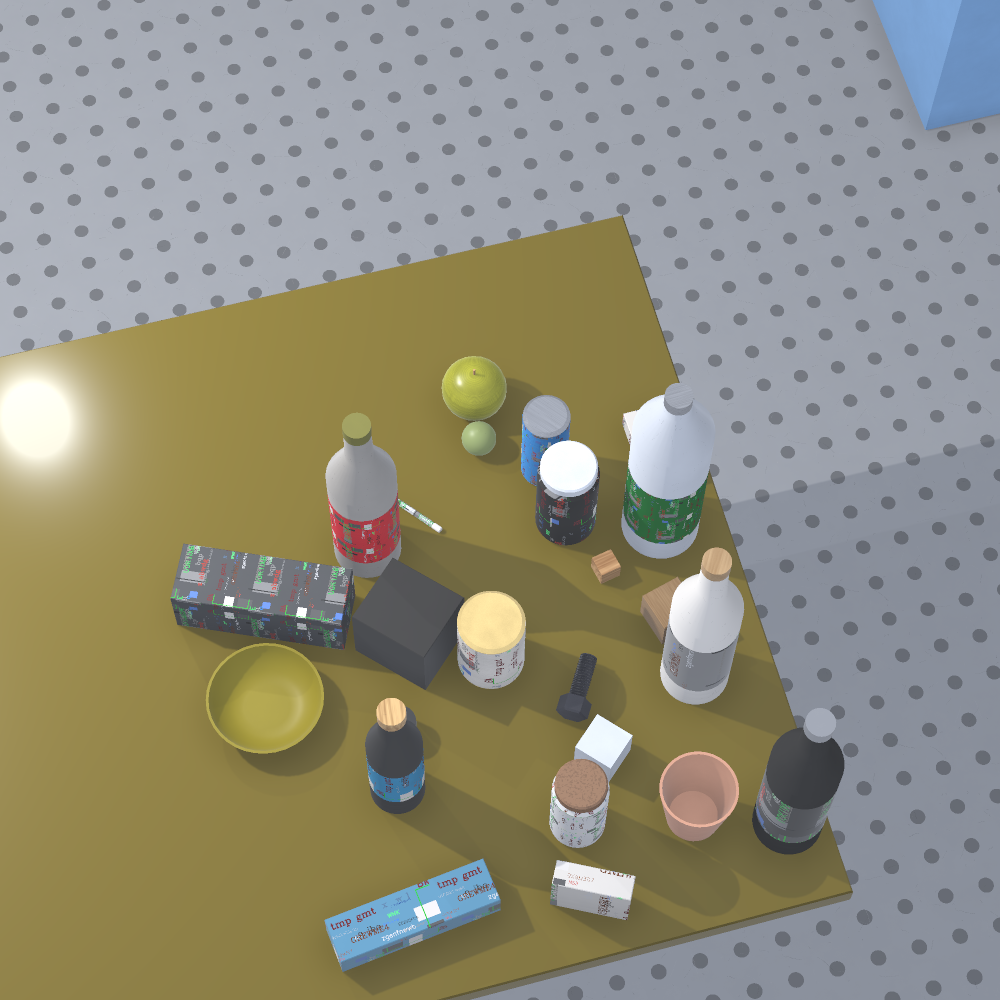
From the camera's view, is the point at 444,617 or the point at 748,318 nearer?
the point at 444,617

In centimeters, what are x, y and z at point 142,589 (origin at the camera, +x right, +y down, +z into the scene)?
(-40.2, 10.1, 288.0)

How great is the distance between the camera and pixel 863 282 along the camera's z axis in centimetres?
377.9

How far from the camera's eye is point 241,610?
9.162 ft

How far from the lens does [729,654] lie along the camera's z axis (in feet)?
8.940

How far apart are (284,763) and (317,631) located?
0.148 metres

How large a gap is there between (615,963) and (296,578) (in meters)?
0.827

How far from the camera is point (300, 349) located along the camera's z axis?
9.891ft

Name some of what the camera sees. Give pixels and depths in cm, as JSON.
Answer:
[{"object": "bowl", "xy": [264, 698], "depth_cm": 282.0}]

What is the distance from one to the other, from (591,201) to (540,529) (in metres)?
1.057

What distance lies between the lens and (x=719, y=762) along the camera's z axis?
2.709 metres

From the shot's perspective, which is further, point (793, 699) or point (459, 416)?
point (793, 699)

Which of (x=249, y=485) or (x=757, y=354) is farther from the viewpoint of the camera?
(x=757, y=354)

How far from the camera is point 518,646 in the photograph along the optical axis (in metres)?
2.753

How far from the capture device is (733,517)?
11.850 ft

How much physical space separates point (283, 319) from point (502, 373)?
0.281 m

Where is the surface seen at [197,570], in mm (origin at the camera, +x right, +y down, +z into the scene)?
(-332, 77, 2809)

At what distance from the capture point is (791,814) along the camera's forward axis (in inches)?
103.78
